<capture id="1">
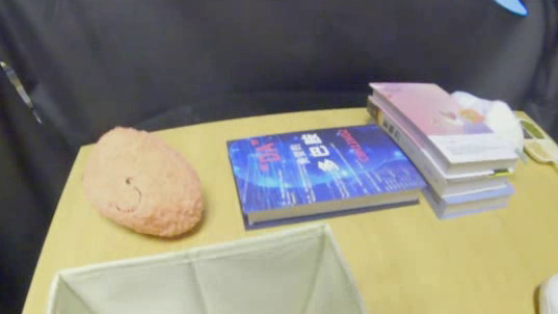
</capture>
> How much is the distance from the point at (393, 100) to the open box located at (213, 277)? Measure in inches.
~18.1 inches.
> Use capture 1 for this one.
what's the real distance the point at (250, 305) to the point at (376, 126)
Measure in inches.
~17.0 inches.
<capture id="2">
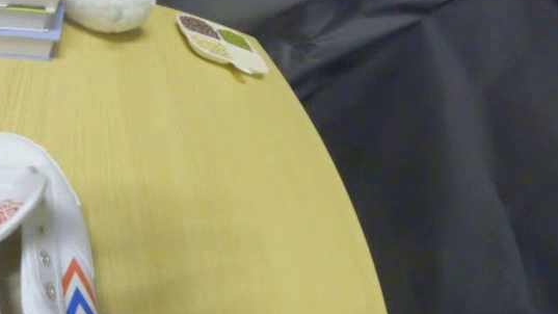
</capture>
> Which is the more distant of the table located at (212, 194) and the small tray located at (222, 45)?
The small tray.
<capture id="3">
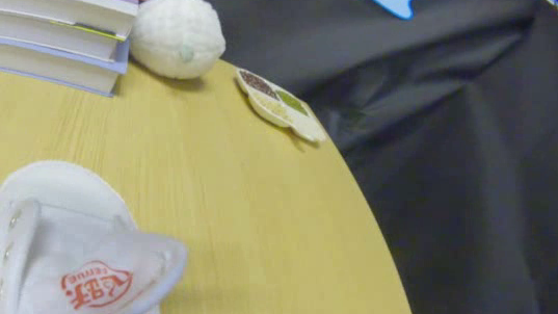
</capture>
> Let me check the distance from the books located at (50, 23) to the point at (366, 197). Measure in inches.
~36.8 inches.
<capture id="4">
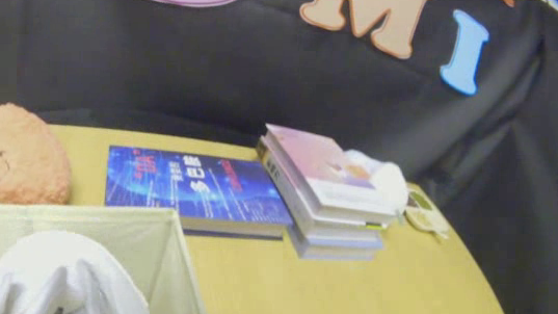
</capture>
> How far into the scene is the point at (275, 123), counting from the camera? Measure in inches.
~32.8 inches.
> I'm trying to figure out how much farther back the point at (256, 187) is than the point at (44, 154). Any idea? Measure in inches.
~8.1 inches.
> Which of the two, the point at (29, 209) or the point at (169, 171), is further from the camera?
The point at (169, 171).
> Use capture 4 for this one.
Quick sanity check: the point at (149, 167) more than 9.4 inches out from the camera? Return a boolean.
True
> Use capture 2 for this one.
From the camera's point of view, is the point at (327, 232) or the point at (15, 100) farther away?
The point at (327, 232).
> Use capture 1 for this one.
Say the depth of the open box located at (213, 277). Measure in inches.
~8.3 inches.
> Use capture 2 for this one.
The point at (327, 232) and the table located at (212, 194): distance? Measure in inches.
~6.9 inches.
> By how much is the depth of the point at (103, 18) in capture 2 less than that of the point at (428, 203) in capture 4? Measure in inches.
21.0 inches.
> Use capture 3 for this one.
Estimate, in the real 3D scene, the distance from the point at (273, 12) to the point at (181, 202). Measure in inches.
~23.9 inches.
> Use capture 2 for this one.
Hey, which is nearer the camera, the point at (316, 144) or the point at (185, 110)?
The point at (185, 110).
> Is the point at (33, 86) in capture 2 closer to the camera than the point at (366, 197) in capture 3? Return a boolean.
True
